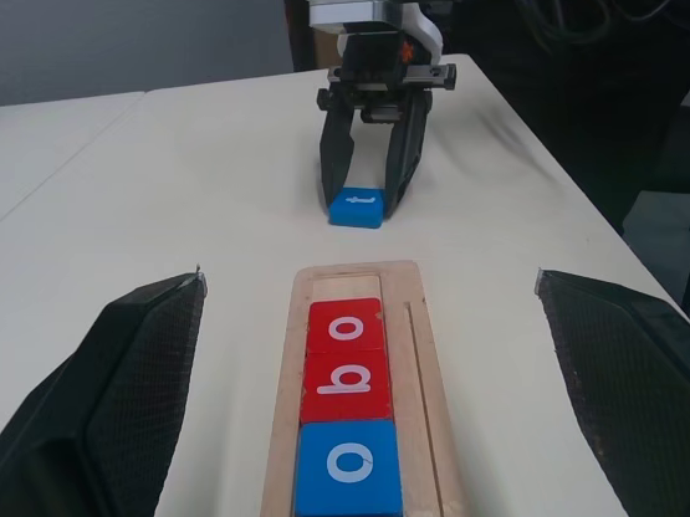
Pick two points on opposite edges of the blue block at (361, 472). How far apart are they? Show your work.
Actual size ≈ 3.0 cm
Edges: (295, 473), (399, 472)
Size in pixels = √((399 − 295)² + (473 − 472)²) = 104 px
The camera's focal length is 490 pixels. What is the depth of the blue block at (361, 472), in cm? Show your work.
Depth = focal length × actual size ÷ size in pixels = 490 × 3.0 ÷ 104 = 14.1 cm
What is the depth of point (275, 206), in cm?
31.1
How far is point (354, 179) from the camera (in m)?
0.332
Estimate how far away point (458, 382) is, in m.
0.182
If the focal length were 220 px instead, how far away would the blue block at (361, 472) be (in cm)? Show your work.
Depth = focal length × actual size ÷ size in pixels = 220 × 3.0 ÷ 104 = 6.3 cm
